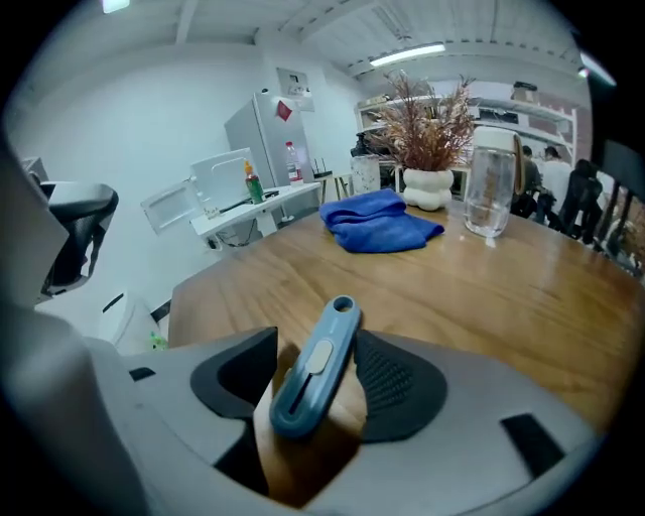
**how far away is the utility knife at pixel (313, 367) from the camera in this shot
[inches] Format: JSON**
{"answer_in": 3.3}

**how far away is pixel (207, 255) from the camera in this shot
[inches] Format: JSON**
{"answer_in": 56.9}

**how far away is pixel (339, 252) from the camera in this shot
[inches] Format: JSON**
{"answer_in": 8.6}

**how far away is pixel (356, 267) from the camera in this shot
[inches] Format: JSON**
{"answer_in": 7.2}

**how far away is pixel (342, 210) from the camera in this shot
[inches] Format: JSON**
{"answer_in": 8.9}

